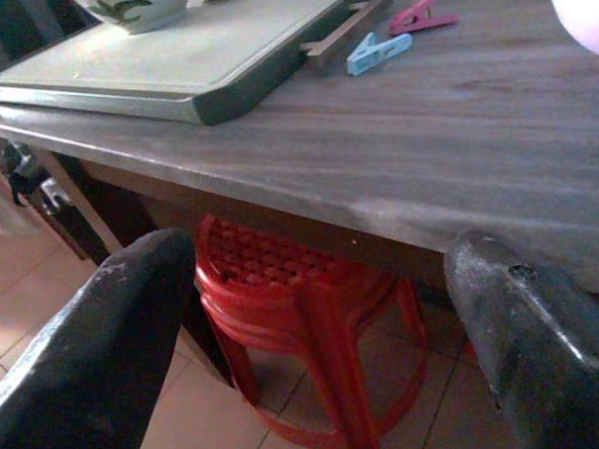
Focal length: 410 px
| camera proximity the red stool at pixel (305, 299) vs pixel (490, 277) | Pixel (490, 277) |
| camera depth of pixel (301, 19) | 12.0 inches |
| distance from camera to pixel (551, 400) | 2.5 inches |
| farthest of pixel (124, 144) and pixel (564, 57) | Pixel (124, 144) |
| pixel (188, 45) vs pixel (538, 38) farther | Pixel (188, 45) |
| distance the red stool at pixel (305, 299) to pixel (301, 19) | 11.2 inches |
